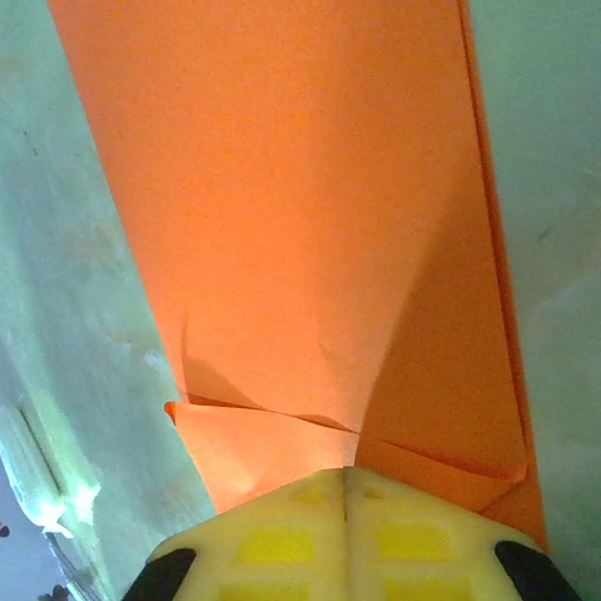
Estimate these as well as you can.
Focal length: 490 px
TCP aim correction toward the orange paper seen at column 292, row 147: Left: 9 millimetres; up: 62 millimetres
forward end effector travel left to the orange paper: 10 millimetres
